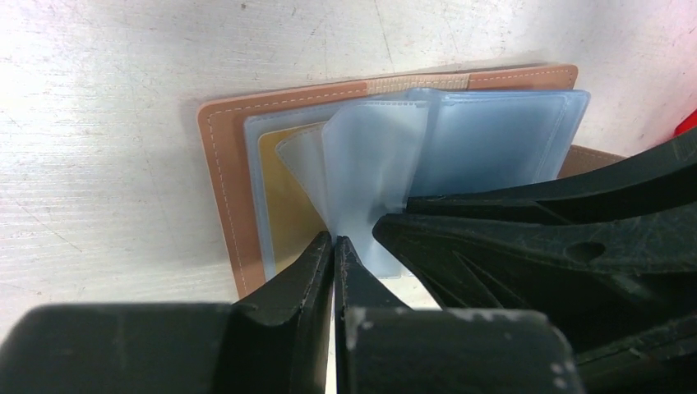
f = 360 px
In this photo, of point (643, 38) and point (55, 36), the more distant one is point (643, 38).
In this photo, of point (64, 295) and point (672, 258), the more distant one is point (64, 295).
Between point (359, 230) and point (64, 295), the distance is 11 cm.
